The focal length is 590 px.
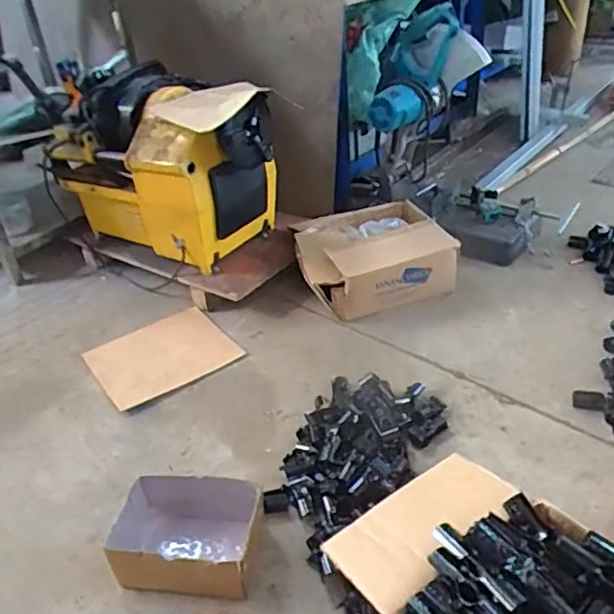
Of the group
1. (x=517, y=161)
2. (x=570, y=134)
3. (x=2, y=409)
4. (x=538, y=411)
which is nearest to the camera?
(x=538, y=411)

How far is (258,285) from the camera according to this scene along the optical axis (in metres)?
1.51

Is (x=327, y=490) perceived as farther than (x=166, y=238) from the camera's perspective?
No

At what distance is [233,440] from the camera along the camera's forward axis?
44.30 inches

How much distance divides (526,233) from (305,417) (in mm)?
895

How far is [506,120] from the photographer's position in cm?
241.4

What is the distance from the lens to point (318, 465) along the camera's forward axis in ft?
3.37

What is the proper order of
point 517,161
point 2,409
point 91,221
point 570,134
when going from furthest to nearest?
point 570,134 → point 517,161 → point 91,221 → point 2,409

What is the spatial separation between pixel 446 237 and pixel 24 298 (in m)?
1.19

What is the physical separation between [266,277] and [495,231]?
2.128 feet

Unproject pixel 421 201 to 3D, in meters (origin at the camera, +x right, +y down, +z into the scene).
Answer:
(0.340, -0.313, 1.751)

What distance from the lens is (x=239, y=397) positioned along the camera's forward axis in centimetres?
124.5

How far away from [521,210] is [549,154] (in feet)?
1.84

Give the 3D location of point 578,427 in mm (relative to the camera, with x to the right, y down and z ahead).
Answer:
(508, 226, 1101)

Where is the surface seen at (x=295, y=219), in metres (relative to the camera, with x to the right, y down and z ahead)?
(-0.036, -0.261, 1.766)

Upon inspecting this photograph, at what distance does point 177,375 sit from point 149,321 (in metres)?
0.24

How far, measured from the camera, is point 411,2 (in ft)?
5.82

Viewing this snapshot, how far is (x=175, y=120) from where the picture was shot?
1.34m

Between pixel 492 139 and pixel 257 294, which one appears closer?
pixel 257 294

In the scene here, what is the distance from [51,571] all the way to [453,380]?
2.614 ft

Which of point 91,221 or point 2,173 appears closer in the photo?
point 91,221

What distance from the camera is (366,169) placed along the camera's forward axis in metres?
1.97

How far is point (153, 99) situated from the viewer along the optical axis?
1.48 metres
